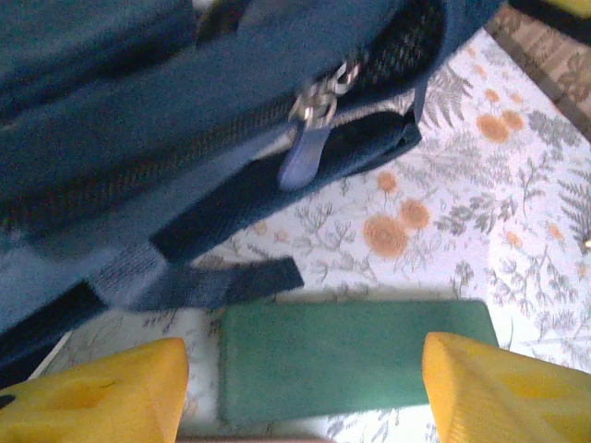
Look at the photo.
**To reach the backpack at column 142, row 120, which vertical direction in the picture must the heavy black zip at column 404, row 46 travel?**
Down

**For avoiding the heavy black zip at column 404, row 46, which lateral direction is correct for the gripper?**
Left

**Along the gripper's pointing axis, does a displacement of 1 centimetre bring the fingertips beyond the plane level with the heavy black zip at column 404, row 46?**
Nope

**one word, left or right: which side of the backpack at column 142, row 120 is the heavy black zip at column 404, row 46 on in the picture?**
Right

